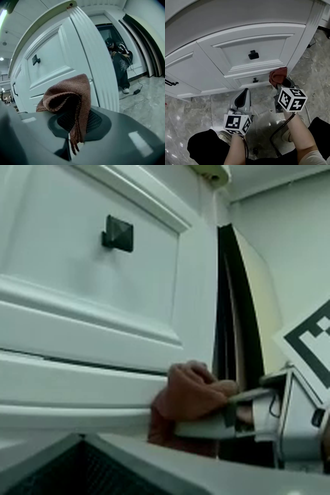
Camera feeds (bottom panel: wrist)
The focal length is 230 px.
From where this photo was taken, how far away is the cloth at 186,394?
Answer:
19.9 centimeters
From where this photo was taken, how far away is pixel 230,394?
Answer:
20.7 centimeters
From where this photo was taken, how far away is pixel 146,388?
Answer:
23.0 centimeters
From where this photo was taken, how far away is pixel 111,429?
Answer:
19.9 centimeters
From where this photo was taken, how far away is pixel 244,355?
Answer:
187.2 centimeters
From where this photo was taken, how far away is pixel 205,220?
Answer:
34.8 centimeters
